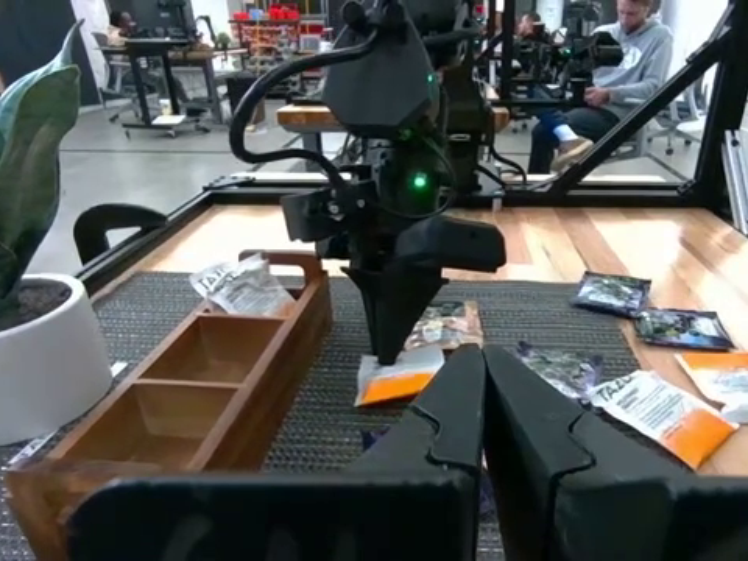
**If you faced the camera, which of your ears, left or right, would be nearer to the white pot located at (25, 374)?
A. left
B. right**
B

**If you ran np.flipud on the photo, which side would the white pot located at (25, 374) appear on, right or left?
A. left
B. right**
A

